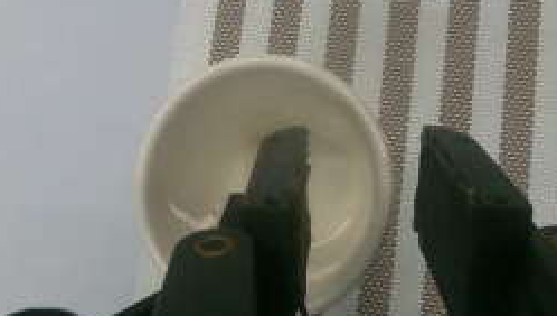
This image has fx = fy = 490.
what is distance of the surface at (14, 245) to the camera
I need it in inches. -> 7.9 in
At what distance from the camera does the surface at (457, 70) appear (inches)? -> 6.9 in
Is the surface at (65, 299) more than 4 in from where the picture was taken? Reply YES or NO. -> YES
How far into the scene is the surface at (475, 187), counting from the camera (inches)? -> 2.9 in
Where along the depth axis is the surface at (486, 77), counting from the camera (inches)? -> 6.8 in
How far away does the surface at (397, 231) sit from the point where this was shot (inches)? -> 6.9 in
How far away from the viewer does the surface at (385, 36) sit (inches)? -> 7.1 in
